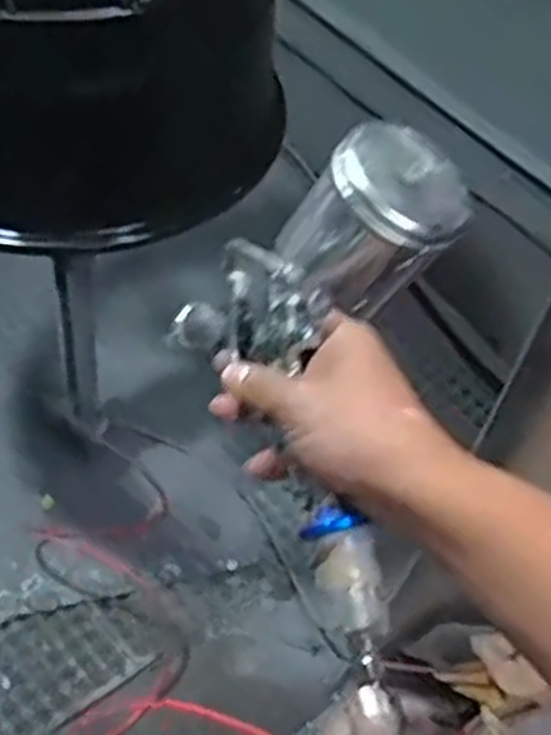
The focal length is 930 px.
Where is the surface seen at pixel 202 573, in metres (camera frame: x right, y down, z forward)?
(-0.133, 0.376, 1.648)

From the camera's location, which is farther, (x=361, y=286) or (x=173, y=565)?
(x=173, y=565)

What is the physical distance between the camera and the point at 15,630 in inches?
59.95

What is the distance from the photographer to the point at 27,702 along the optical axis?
147.0cm

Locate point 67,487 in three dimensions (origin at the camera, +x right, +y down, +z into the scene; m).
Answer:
(-0.418, 0.242, 1.817)

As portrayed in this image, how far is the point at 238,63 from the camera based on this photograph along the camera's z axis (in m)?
1.016

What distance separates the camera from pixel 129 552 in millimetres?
1622

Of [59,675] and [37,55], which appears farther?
[59,675]

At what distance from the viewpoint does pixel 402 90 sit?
1906 mm

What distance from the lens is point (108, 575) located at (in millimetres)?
1632

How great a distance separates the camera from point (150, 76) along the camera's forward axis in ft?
3.355

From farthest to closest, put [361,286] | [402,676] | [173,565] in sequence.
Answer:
[173,565], [402,676], [361,286]

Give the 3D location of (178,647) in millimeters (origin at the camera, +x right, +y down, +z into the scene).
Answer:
(-169, 488, 1557)

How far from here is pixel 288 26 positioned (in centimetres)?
204.1

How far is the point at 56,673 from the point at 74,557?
0.225 m

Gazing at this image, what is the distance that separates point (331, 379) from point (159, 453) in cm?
127.3

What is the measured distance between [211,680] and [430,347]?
93.5 centimetres

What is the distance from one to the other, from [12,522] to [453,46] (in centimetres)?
115.9

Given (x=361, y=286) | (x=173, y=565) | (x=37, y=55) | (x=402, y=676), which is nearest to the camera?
(x=361, y=286)

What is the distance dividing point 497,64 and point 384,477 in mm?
1404

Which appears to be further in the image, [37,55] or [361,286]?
[37,55]

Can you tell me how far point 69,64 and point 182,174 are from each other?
0.538 feet

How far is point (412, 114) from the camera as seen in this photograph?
6.261ft
